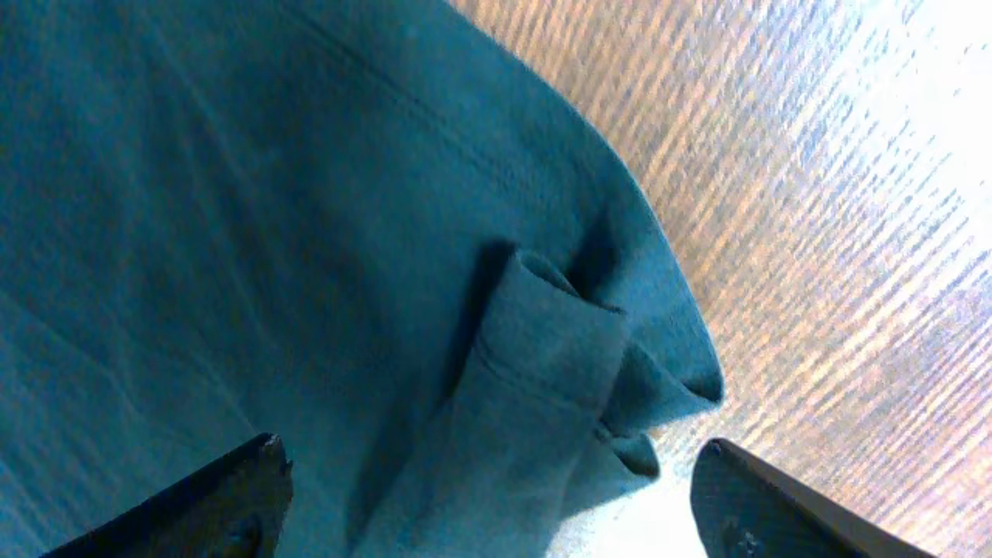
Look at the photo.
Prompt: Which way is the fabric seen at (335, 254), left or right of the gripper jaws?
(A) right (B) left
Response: B

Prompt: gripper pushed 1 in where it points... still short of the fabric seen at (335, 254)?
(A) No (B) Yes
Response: B

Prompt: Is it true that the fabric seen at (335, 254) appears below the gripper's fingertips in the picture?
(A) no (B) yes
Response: A

